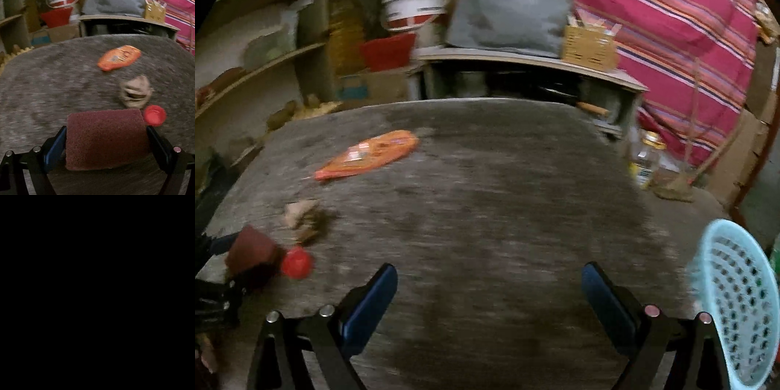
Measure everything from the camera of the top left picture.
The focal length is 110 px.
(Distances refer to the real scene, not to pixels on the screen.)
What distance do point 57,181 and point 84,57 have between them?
26.7 centimetres

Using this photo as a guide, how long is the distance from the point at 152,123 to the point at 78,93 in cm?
12.5

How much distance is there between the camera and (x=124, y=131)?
104mm

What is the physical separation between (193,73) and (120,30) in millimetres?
773

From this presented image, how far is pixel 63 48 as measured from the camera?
307 millimetres

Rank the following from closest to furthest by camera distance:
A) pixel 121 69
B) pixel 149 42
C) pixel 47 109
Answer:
pixel 47 109 < pixel 121 69 < pixel 149 42

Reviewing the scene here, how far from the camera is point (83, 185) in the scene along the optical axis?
0.300ft

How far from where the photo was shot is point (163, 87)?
0.183 m

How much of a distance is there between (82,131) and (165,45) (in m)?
0.429

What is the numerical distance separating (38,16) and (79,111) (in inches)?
37.21

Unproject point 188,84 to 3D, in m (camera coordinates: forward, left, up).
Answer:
(0.184, -0.204, 0.030)

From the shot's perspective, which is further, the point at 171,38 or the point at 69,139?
the point at 171,38

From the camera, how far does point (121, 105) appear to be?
16.4 centimetres

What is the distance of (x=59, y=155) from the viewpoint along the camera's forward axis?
0.086 meters

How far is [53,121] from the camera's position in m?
0.150

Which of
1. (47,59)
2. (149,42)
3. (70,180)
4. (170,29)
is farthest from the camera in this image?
(170,29)

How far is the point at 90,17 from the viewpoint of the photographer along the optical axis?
0.591 metres

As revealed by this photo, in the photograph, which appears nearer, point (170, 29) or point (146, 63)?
point (146, 63)

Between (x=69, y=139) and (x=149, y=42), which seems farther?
(x=149, y=42)

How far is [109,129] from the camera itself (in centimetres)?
10.6

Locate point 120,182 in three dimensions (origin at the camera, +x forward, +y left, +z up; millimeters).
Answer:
(91, -23, -94)

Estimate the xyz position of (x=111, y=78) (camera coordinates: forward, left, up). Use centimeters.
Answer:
(20.7, -2.6, 3.7)

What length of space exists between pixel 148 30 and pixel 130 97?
2.813 feet
